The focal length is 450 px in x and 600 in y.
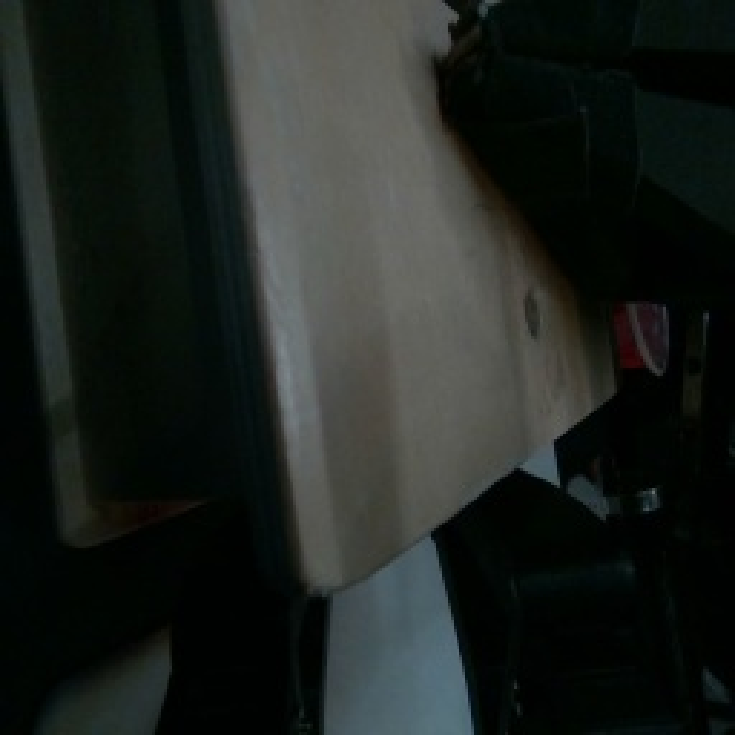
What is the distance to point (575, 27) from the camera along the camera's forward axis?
98 millimetres

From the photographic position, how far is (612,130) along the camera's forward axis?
0.324 feet

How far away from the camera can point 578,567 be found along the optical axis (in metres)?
0.072

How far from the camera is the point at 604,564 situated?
0.238ft
